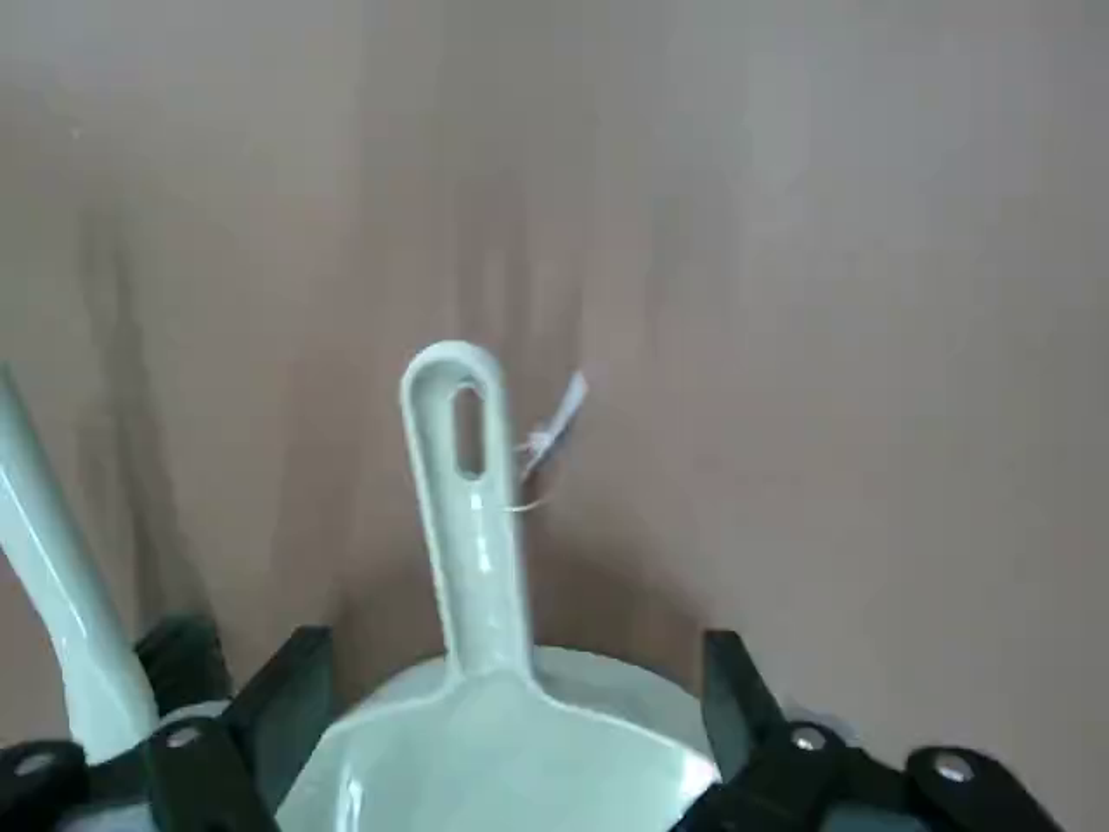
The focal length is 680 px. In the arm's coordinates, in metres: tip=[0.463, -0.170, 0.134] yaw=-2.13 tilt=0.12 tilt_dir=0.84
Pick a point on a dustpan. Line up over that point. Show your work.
Dustpan: pixel (494, 765)
Going straight down, the gripper lands at: (580, 509)
Offset right in the image ≈ -0.032 m
Offset up in the image ≈ -0.101 m
Image right, in the arm's axes = (cos(yaw), sin(yaw)) = (cos(-2.13), sin(-2.13)) = (-0.531, -0.848)
Image up, in the arm's axes = (-sin(yaw), cos(yaw)) = (0.848, -0.531)
Move = offset right * image right + offset up * image up = -0.032 * (-0.531, -0.848) + (-0.101) * (0.848, -0.531) = (-0.069, 0.081) m
Goal = tip + move = (0.463, -0.170) + (-0.069, 0.081) = (0.394, -0.089) m
Distance to move = sqrt((-0.069)^2 + 0.081^2) = 0.106 m
Lined up already (within 0.02 m)? 0.106 >= 0.02, so no
